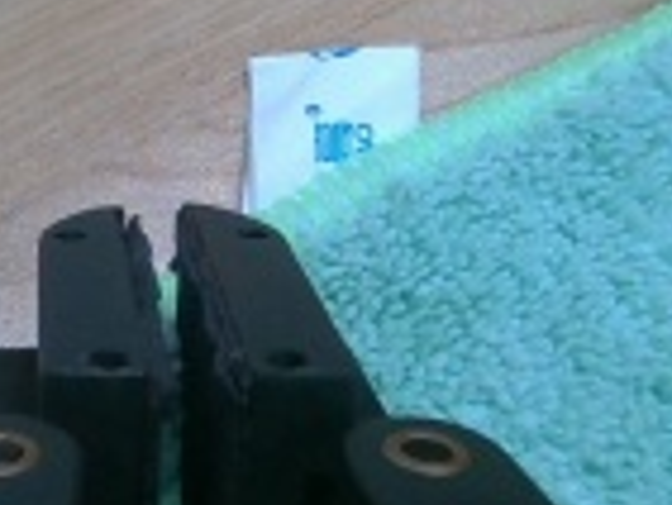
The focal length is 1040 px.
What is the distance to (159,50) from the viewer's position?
0.129 meters

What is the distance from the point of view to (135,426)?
7.9 cm

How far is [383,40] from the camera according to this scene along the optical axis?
0.139m

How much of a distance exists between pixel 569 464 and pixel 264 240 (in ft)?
0.116

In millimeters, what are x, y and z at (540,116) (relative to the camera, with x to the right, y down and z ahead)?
(22, -15, 129)

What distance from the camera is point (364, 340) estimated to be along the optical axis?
0.104m

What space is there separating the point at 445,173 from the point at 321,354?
40 mm

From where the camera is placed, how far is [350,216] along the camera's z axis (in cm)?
11.0

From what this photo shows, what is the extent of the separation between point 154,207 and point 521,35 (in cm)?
5.6

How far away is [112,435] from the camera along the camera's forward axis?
3.08 inches

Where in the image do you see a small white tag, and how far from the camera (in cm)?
[326, 121], 13.1 cm

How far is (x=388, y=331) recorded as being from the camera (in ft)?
0.345

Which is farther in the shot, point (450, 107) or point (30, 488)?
point (450, 107)

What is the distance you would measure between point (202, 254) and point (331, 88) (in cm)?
4.6

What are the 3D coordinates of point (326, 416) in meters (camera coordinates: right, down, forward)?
(-0.001, 0.012, 0.080)

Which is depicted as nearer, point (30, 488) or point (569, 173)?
point (30, 488)

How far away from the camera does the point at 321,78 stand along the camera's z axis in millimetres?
133
